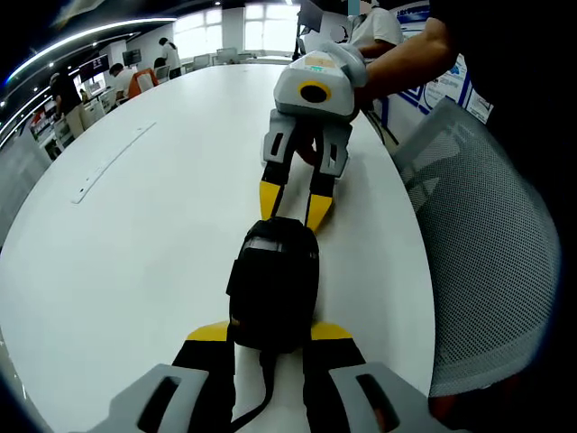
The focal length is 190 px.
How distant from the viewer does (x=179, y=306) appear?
150mm

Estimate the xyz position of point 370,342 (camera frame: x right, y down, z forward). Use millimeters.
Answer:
(86, 106, 141)

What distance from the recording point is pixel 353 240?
20.6 centimetres

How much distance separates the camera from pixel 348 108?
143mm

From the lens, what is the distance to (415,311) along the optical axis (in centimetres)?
15.7

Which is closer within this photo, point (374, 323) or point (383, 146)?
point (374, 323)

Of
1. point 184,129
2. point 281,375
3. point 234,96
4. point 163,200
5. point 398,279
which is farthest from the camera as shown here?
point 234,96

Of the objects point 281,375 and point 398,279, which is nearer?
point 281,375

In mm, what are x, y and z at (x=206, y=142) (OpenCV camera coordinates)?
(-132, -158, 307)

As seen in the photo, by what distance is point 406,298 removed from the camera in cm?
16.7

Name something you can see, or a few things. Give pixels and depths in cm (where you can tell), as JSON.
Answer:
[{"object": "tape measure", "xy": [272, 280], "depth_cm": 8.5}, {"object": "grey mesh chair", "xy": [487, 253]}]

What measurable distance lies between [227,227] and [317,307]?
124 mm

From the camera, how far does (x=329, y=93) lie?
5.13 inches

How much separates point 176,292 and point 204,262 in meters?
0.04

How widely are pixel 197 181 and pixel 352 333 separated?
25.9cm

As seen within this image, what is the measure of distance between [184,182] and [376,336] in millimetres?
298

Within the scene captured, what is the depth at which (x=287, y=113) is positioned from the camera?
7.02 inches

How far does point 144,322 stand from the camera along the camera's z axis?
13.4 cm
